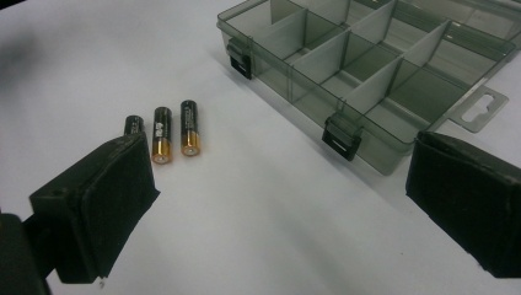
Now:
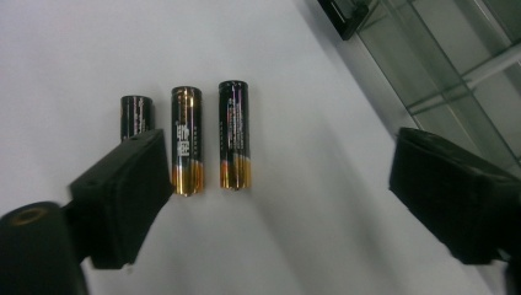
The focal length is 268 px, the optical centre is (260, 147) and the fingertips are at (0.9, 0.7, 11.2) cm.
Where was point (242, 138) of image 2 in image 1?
[193, 123]
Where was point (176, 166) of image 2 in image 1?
[154, 142]
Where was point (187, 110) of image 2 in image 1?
[162, 116]
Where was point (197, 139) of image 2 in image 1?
[167, 129]
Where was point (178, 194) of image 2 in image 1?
[156, 155]
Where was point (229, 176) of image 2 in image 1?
[184, 141]
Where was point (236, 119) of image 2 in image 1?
[189, 115]
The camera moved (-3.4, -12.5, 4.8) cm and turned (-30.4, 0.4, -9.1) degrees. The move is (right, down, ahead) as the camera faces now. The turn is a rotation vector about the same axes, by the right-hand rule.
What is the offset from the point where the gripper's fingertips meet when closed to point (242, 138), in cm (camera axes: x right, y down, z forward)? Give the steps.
In image 1: (193, 123)
Lens distortion: small
With the camera's turn undone = (193, 123) rotated by (30.4, -0.4, 9.1) degrees = (194, -58)
Disparity in y = -58 - 138 = -196 px
Pixels from centre = -58 - 147 = -205 px
Depth = (focal length * move down - pixels from centre * move ahead) / disparity = (268 * (-12.5) - (-205) * 4.8) / (-196) = (-3350 - (-984)) / (-196) = -2366 / (-196) = 12.1 cm
Right of the camera = (x - centre x) * depth / focal length = (242 - 260) * 12.1 / 268 = -0.8 cm
Down from the camera = (y - centre y) * depth / focal length = (138 - 147) * 12.1 / 268 = -0.4 cm
Offset = (right, down, depth) - fingertips = (-0.8, -0.4, 12.1) - (0.9, 0.7, 11.2) = (-1.7, -1.1, 0.9) cm
Between the fingers? maybe
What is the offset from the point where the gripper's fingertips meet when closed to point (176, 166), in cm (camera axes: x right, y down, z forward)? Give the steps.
In image 1: (154, 142)
Lens distortion: small
With the camera's turn undone = (154, 142) rotated by (30.4, -0.4, 9.1) degrees = (147, -39)
Disparity in y = -39 - 166 = -205 px
Pixels from centre = -39 - 147 = -186 px
Depth = (focal length * move down - pixels from centre * move ahead) / disparity = (268 * (-12.5) - (-186) * 4.8) / (-205) = (-3350 - (-892.8)) / (-205) = -2457.2 / (-205) = 12.0 cm
Right of the camera = (x - centre x) * depth / focal length = (176 - 260) * 12.0 / 268 = -3.8 cm
Down from the camera = (y - centre y) * depth / focal length = (166 - 147) * 12.0 / 268 = 0.9 cm
Offset = (right, down, depth) - fingertips = (-3.8, 0.9, 12.0) - (0.9, 0.7, 11.2) = (-4.7, 0.2, 0.8) cm
Between the fingers? maybe
